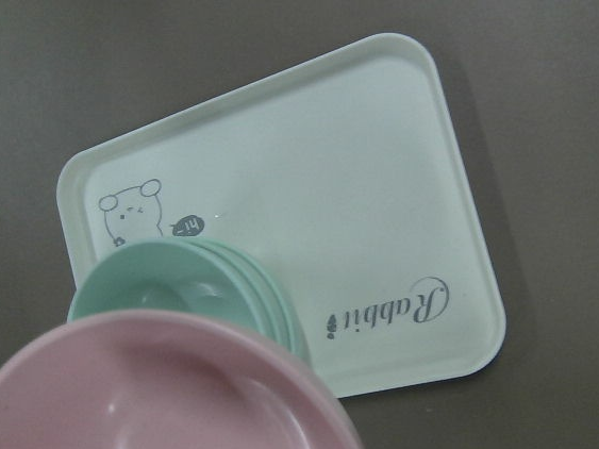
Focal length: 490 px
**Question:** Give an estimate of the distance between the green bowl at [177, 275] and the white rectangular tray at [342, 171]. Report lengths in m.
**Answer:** 0.13 m

